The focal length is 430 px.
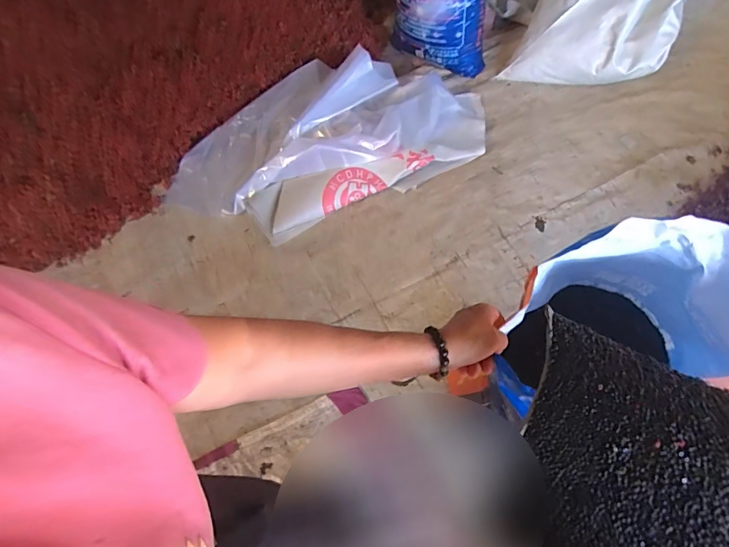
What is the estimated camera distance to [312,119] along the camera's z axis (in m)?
1.568

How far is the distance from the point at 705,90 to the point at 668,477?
1.869 m

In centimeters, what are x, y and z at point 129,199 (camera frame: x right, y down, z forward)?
(-83.0, -26.2, 156.5)

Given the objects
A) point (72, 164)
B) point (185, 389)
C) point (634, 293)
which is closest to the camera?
point (185, 389)

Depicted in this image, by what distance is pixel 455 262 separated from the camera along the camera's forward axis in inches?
54.68

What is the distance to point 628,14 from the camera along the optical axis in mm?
1405

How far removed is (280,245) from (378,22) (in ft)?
3.522

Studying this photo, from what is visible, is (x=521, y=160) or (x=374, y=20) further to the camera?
(x=374, y=20)

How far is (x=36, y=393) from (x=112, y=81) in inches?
69.13

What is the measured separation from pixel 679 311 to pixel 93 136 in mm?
1877

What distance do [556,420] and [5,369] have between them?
1.272 ft

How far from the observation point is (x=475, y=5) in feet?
4.872

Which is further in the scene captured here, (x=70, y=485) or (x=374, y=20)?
(x=374, y=20)

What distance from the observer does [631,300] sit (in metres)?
0.772

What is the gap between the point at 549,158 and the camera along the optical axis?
1.543 metres

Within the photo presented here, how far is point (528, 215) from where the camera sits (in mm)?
1474

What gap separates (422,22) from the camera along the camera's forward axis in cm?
152.4

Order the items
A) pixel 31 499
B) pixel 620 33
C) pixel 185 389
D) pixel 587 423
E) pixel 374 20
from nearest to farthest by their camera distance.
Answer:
pixel 31 499 → pixel 185 389 → pixel 587 423 → pixel 620 33 → pixel 374 20

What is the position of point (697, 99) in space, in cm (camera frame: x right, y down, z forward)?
(122.4, -63.8, 149.1)

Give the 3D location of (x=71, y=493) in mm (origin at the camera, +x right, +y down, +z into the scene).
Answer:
(-141, 106, 215)

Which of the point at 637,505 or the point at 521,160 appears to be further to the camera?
the point at 521,160

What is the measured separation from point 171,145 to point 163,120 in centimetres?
9.1

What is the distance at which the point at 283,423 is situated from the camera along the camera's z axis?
49.95 inches
